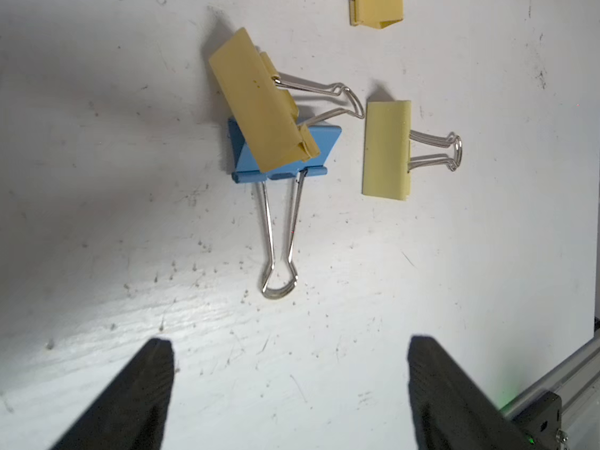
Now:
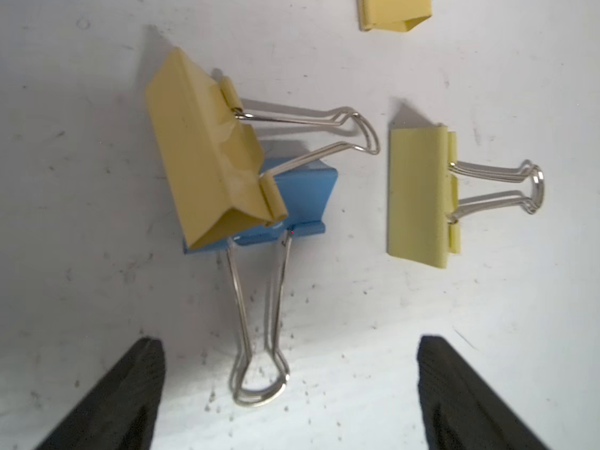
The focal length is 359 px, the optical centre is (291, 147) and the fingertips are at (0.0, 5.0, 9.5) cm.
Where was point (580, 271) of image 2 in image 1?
[480, 214]
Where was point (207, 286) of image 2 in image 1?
[244, 211]
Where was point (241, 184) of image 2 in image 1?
[294, 128]
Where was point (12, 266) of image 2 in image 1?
[111, 188]
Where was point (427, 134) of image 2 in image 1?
[396, 106]
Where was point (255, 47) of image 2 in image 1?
[280, 30]
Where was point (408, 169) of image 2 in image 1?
[380, 132]
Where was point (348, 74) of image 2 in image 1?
[341, 57]
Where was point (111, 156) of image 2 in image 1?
[180, 107]
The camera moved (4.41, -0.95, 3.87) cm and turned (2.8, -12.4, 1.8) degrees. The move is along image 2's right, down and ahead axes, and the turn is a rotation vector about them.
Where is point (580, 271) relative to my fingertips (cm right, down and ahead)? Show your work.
Match in image 1: (480, 214)
Lens distortion: small
Without the rotation = (480, 214) rotated by (-2.8, 12.4, -1.8) degrees = (600, 236)
Disparity in y = 236 − 271 = -35 px
Pixels from centre = 236 − 147 = 89 px
Depth = (focal length × move down − pixels from centre × move ahead) / disparity = (359 × (-0.95) − 89 × 3.87) / (-35) = (-341.05 − 344.43) / (-35) = -685.48 / (-35) = 19.6 cm
Right of the camera ≈ 15.8 cm
Down from the camera ≈ 6.4 cm
From the fingertips = (right, down, depth) − fingertips = (15.8, 6.4, 19.6) − (0.0, 5.0, 9.5) = (15.8, 1.4, 10.1) cm
Is that point where the fingertips would close? no
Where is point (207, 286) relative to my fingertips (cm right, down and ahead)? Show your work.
Match in image 1: (244, 211)
Lens distortion: small
Without the rotation = (244, 211) rotated by (-2.8, 12.4, -1.8) degrees = (324, 229)
Disparity in x = 324 − 207 = 117 px
Pixels from centre = 324 − 291 = 33 px
Depth = (focal length × move right − pixels from centre × move ahead) / disparity = (359 × 4.41 − 33 × 3.87) / 117 = (1583.19 − 127.71) / 117 = 1455.48 / 117 = 12.4 cm
Right of the camera ≈ -2.9 cm
Down from the camera ≈ 4.5 cm
From the fingertips = (right, down, depth) − fingertips = (-2.9, 4.5, 12.4) − (0.0, 5.0, 9.5) = (-2.9, -0.5, 2.9) cm
Is that point where the fingertips would close? no
